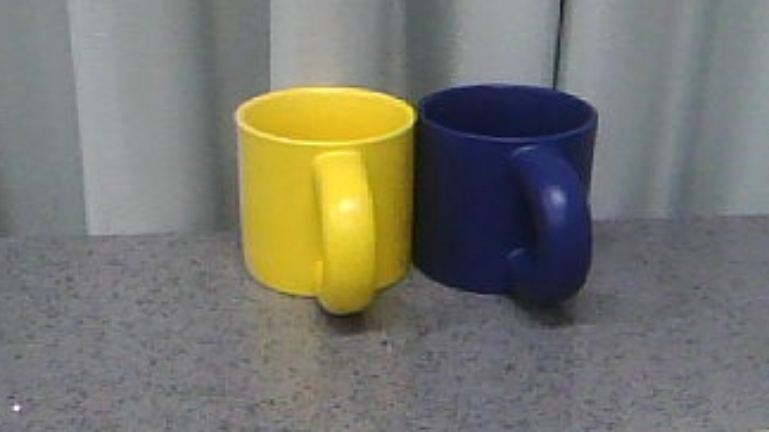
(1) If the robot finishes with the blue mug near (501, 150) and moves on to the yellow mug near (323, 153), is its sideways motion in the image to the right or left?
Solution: Left
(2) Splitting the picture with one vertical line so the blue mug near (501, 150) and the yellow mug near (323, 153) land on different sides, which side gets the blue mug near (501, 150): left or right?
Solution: Right
